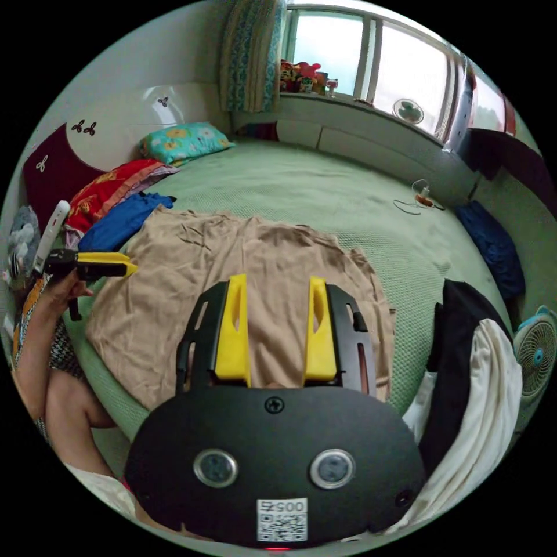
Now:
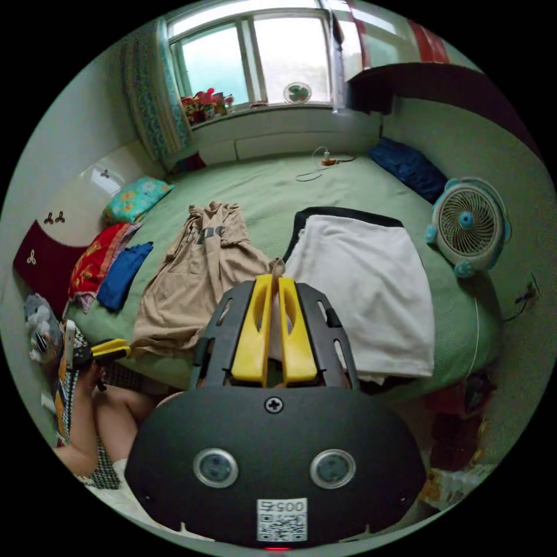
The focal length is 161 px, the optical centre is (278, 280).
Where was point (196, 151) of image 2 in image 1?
[275, 120]
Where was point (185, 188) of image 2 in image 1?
[246, 152]
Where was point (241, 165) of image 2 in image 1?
[319, 155]
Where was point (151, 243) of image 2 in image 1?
[173, 199]
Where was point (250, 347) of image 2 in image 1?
moved
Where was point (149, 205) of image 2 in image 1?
[197, 154]
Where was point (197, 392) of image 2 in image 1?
on the gripper
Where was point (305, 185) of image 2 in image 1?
[407, 218]
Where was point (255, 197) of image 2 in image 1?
[345, 201]
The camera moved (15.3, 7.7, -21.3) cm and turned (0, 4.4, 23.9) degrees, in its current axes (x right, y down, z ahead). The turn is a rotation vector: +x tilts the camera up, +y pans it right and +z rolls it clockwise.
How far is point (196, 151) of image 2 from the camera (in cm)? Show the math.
Same point in image 1: (275, 120)
Lens distortion: too large to triangulate
Estimated depth ≈ 103.9 cm
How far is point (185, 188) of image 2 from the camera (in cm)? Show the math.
Same point in image 1: (246, 152)
Lens distortion: too large to triangulate
Estimated depth ≈ 89.3 cm
